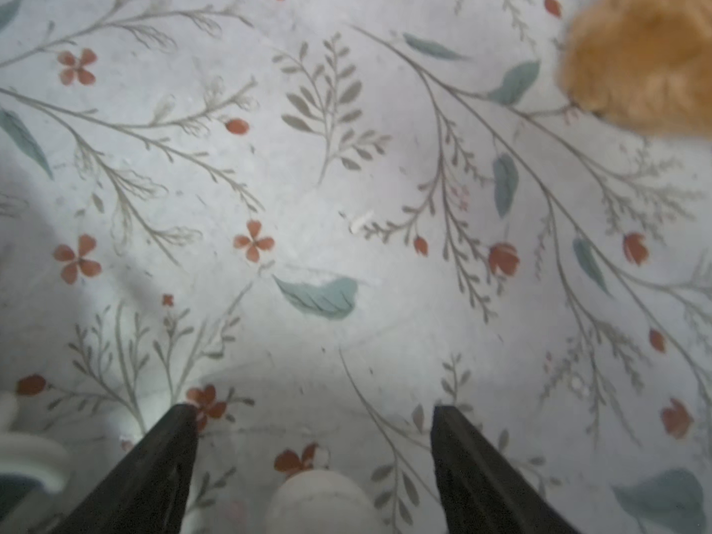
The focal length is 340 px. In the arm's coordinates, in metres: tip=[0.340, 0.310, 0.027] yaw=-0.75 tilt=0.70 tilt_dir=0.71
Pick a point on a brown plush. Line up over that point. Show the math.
Brown plush: at (682, 49)
Spot straight below the gripper: (312, 415)
Gap right in the image ≈ 0.106 m
Gap up in the image ≈ 0.102 m
Image right, in the arm's axes = (cos(yaw), sin(yaw)) = (cos(-0.75), sin(-0.75)) = (0.732, -0.682)
Image up, in the arm's axes = (-sin(yaw), cos(yaw)) = (0.682, 0.732)
Move = gap right × image right + gap up × image up = 0.106 × (0.732, -0.682) + 0.102 × (0.682, 0.732) = (0.147, 0.002) m
Goal = tip + move = (0.340, 0.310) + (0.147, 0.002) = (0.487, 0.312) m
Distance to move = √(0.147² + 0.002²) = 0.147 m
Lined up to begin with (within 0.02 m)? 0.147 ≥ 0.02, so no
